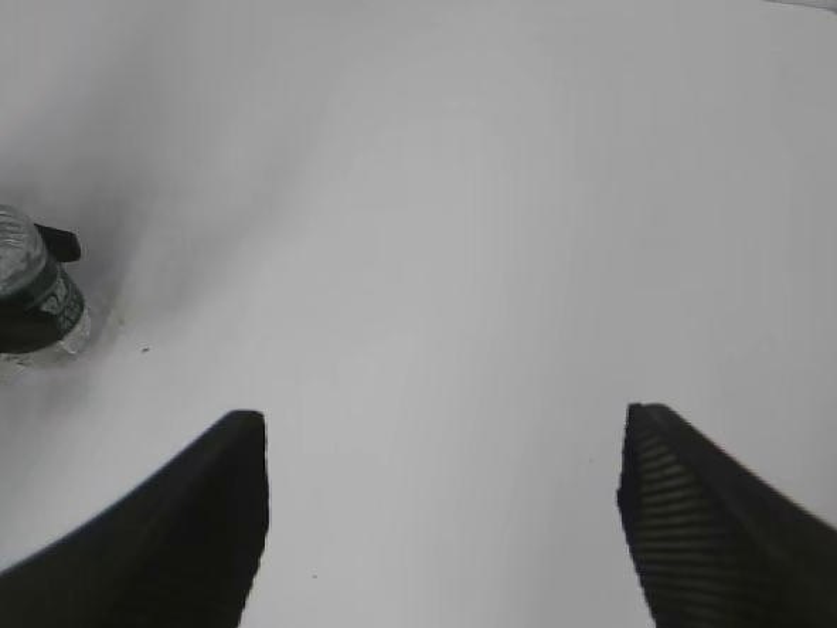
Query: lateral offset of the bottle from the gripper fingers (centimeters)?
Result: Left: 21.3 cm
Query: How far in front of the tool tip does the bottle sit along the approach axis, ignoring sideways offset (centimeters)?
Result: ~24.8 cm
